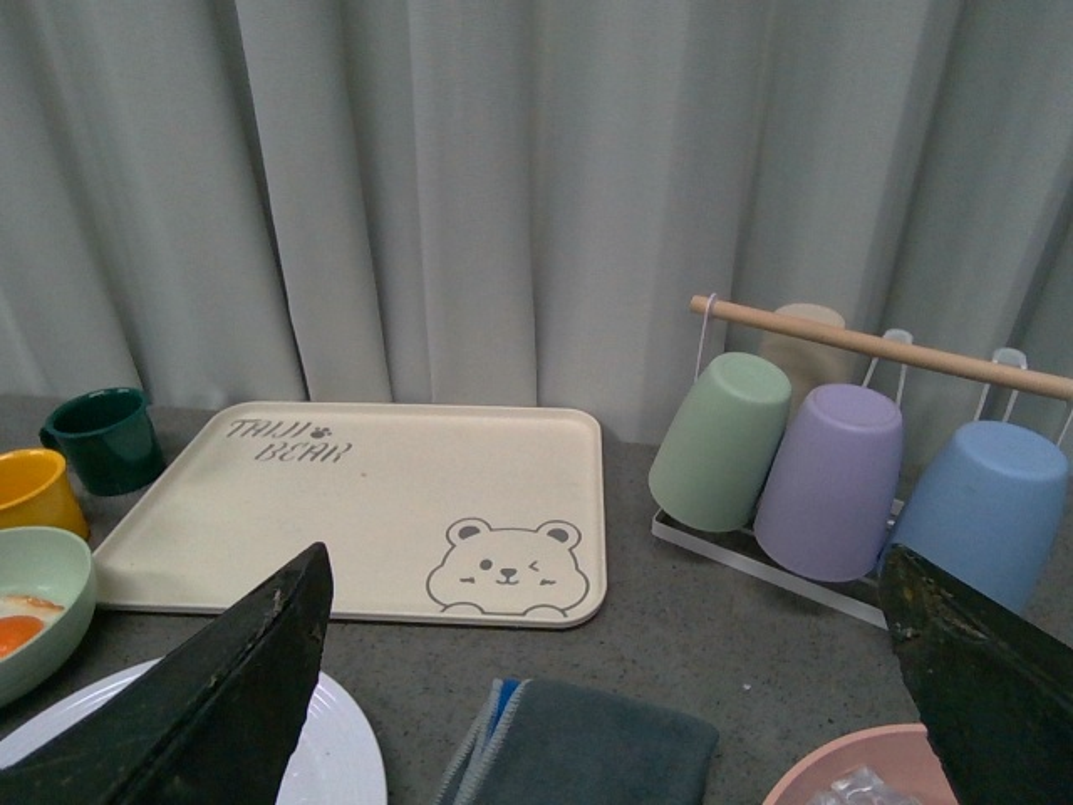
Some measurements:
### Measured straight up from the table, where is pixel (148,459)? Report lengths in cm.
2.1 centimetres

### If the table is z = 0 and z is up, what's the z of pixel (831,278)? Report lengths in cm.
17.0 centimetres

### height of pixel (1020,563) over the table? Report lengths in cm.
10.6 centimetres

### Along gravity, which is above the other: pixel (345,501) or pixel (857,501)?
pixel (857,501)

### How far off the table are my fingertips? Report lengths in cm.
27.7 centimetres

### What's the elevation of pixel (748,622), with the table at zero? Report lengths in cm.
0.0 centimetres

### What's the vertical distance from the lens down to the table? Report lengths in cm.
34.7 centimetres

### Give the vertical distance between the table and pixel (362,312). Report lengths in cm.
12.2 centimetres

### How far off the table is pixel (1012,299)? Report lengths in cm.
16.4 centimetres

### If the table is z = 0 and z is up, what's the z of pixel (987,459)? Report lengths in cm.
15.6 centimetres

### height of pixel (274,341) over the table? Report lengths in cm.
8.8 centimetres

